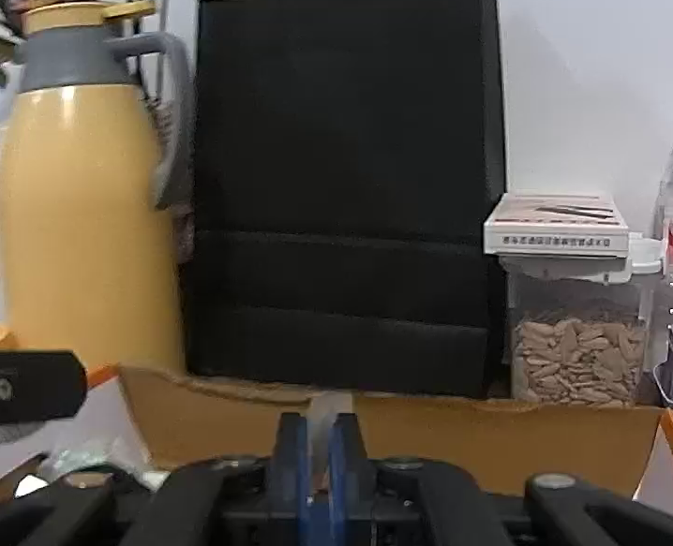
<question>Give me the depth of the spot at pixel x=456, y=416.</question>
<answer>36 centimeters.</answer>
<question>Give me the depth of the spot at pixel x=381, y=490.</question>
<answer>10 centimeters.</answer>
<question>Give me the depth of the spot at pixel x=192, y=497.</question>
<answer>9 centimeters.</answer>
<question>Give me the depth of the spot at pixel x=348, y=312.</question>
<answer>56 centimeters.</answer>
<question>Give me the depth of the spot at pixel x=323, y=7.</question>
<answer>53 centimeters.</answer>
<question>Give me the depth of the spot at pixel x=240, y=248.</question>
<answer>59 centimeters.</answer>
